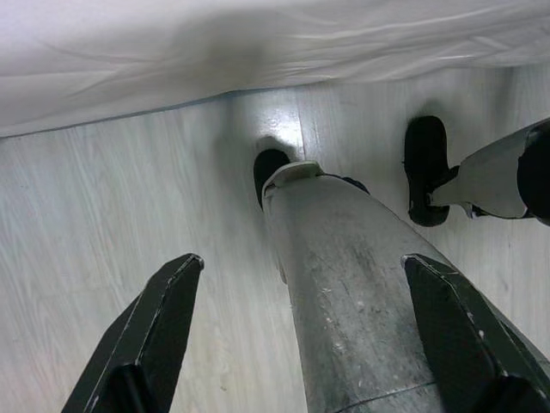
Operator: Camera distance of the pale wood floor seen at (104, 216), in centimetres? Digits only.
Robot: 59.3
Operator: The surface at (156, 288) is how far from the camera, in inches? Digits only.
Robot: 3.4
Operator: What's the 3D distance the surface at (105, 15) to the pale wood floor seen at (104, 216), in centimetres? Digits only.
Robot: 47.5
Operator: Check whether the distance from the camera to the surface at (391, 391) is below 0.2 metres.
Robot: yes
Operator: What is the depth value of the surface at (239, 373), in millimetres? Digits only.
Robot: 686
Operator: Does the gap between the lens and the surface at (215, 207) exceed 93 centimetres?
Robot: no
